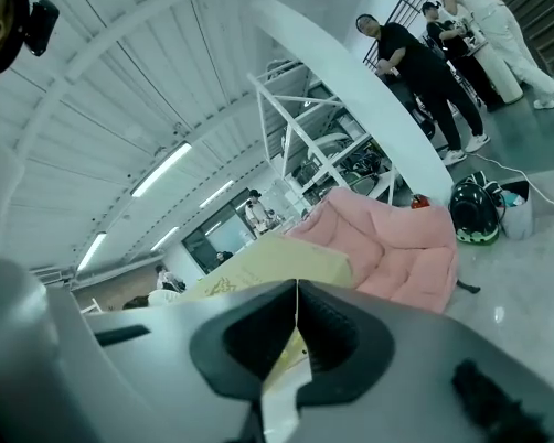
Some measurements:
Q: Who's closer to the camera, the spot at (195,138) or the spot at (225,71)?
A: spot at (225,71)
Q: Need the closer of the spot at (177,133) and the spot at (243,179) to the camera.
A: spot at (177,133)
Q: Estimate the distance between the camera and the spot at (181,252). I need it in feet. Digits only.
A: 16.5
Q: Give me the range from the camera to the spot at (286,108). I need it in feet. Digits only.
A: 5.4
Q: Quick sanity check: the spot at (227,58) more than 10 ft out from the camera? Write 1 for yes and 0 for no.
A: 0
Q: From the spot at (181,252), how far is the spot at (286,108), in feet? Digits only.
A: 16.8
